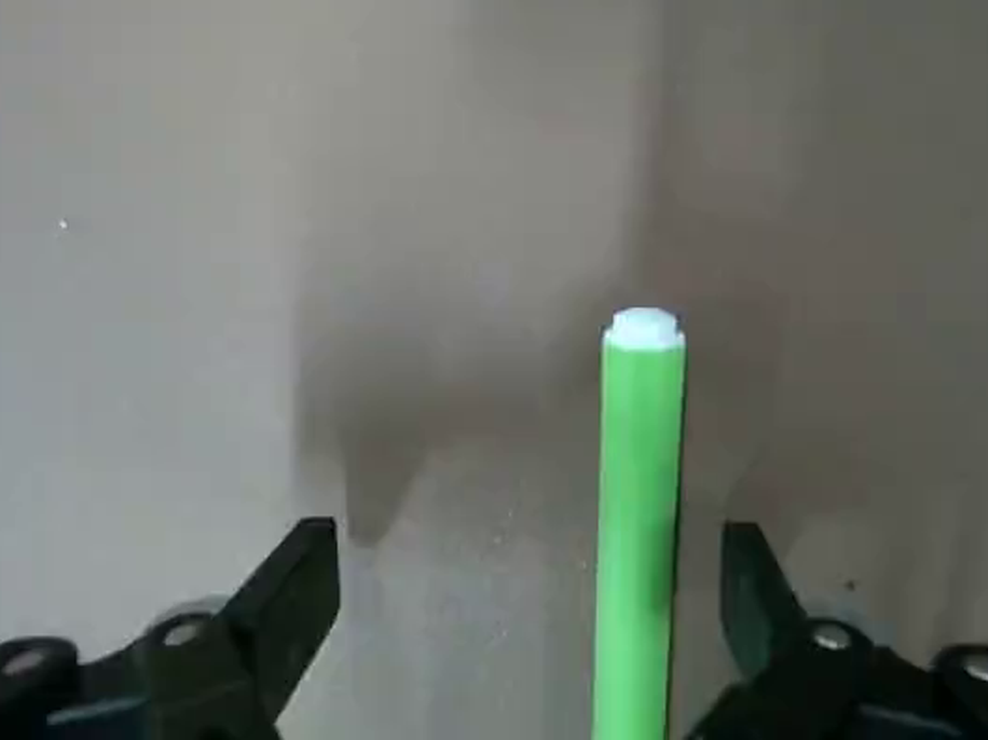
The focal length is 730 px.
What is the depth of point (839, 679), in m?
0.089
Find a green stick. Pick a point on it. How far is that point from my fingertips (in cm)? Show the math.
Where the fingertips would meet: at (533, 537), depth: about 15.6 cm
Green stick: at (640, 519), depth: about 14.6 cm
Ahead = object depth - fingertip depth = 14.6 - 15.6 = -1.0 cm
Right of the fingertips: about 2.2 cm
Down from the fingertips: about -0.7 cm
Straight-line distance = sqrt(ahead^2 + right^2 + down^2) = sqrt((-1.0)^2 + 2.2^2 + (-0.7)^2) = 2.5 cm
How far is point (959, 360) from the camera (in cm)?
13.7
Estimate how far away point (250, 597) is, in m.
0.111
